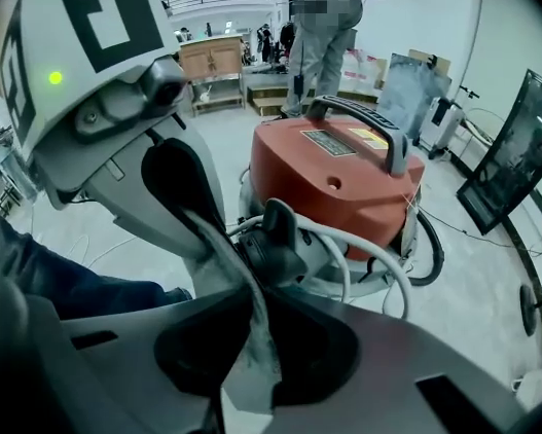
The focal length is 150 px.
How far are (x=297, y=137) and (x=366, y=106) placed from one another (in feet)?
7.54

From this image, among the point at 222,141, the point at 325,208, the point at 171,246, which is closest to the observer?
the point at 171,246

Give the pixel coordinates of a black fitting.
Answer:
(276, 242)

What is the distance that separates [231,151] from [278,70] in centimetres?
213.4

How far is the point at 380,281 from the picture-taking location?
0.18m

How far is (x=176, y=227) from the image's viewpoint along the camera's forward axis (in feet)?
0.30

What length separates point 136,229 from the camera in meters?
0.07

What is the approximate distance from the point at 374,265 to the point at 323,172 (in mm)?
124

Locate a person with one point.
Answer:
(325, 20)

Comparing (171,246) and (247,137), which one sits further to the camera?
(247,137)

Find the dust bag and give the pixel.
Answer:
[260, 341]

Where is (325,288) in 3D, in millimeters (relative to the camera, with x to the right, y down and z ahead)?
(65, 84, 172)

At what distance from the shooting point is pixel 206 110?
1518 millimetres

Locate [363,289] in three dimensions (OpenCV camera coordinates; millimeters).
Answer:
(119, 92, 175)

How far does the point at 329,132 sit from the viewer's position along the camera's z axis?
17.6cm

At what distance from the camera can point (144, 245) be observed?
20.28 inches

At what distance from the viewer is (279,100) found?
1415 millimetres

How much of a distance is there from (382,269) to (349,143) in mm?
153

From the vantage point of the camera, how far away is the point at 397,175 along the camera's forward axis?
0.445ft
